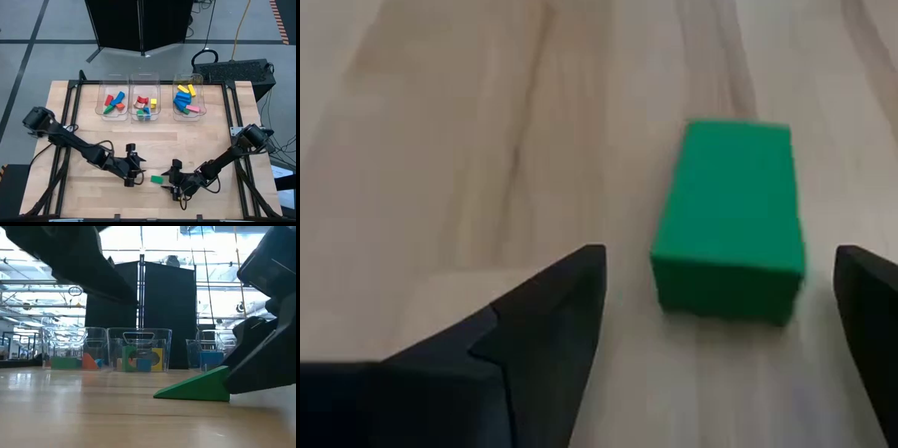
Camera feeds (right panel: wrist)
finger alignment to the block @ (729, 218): Right: 0.1 cm, up: 1.1 cm
